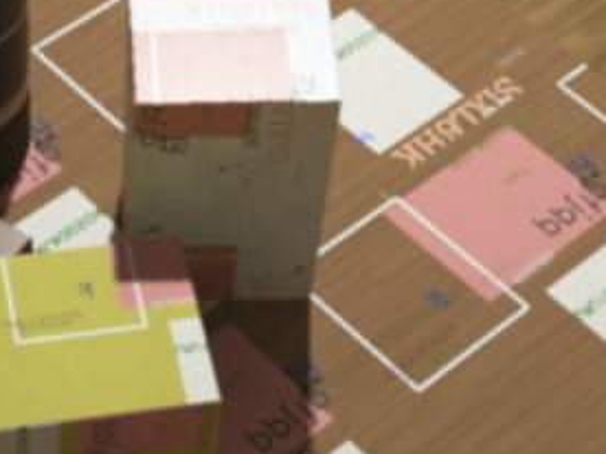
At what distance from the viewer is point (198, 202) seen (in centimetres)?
79.7

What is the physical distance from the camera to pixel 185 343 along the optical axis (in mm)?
754

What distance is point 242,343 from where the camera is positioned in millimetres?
837

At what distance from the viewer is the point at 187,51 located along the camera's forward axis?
0.766 metres

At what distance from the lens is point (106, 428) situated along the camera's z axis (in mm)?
737

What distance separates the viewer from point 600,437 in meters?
0.825

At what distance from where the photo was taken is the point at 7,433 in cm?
72.4
